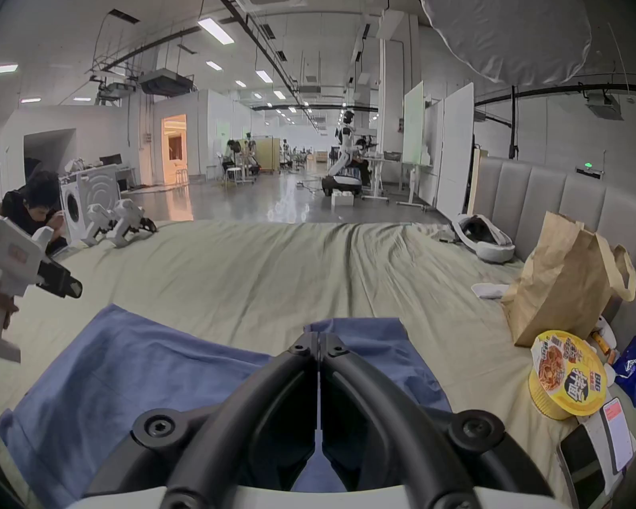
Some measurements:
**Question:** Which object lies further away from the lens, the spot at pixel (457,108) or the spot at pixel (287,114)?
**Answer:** The spot at pixel (287,114).

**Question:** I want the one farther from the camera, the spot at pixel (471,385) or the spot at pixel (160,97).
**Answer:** The spot at pixel (160,97).

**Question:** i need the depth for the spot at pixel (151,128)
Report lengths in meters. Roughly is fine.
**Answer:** 5.1 metres.

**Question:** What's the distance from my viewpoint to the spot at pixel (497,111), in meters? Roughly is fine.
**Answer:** 5.3 metres.

